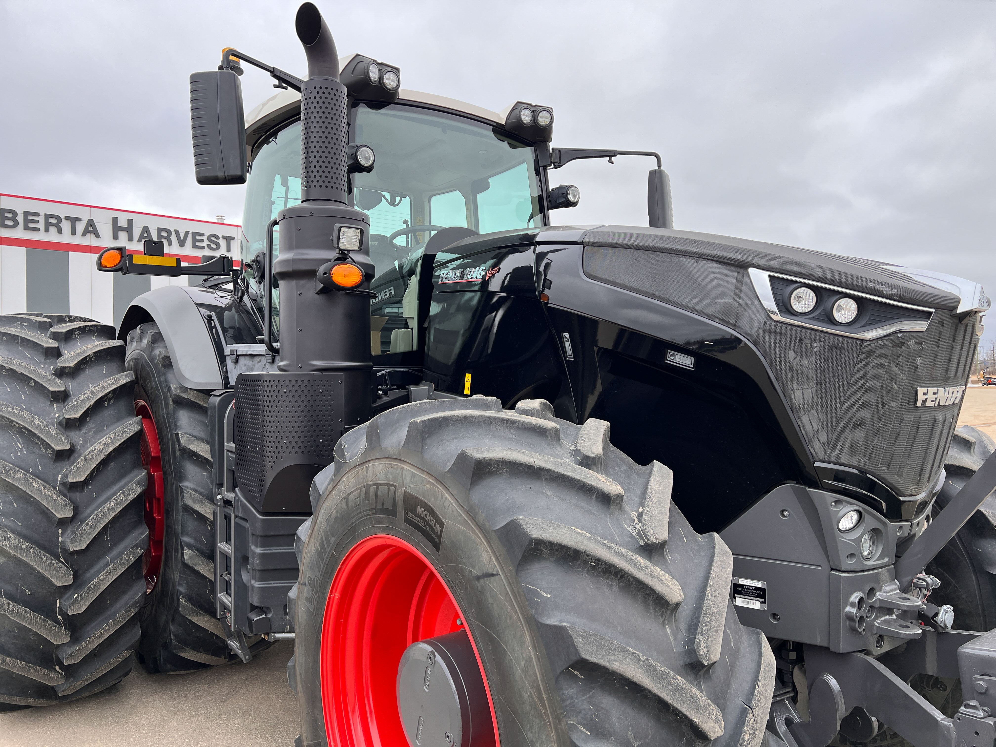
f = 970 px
Comparing the rear view mirror housing at column 218, row 128 and the tractor hood, the smaller distance from the camera belongs to the tractor hood.
From one end to the other, the rear view mirror housing at column 218, row 128 is roughly 1.6 ft.
The object referred to as the perforated exhaust shield at column 324, row 140 is roughly 1.7 ft long.
Width-wise, the rear view mirror housing at column 218, row 128 comes in at 0.8 ft.
Along the camera's viewing axis, the perforated exhaust shield at column 324, row 140 is 13.8 ft out.
To fit around the perforated exhaust shield at column 324, row 140, the fingers should spread 0.7 ft.
